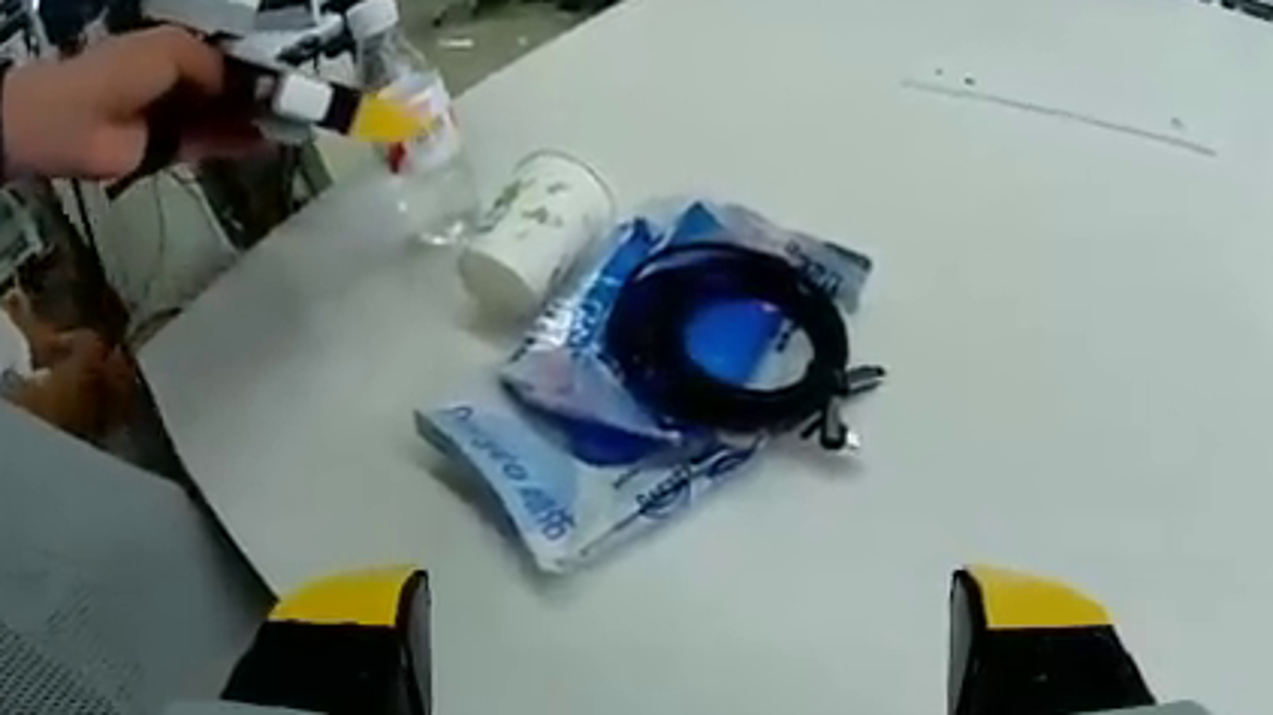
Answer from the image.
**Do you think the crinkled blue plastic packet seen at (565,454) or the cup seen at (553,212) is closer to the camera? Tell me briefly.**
the crinkled blue plastic packet

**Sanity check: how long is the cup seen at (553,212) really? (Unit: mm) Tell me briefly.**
Around 98 millimeters, longest side.

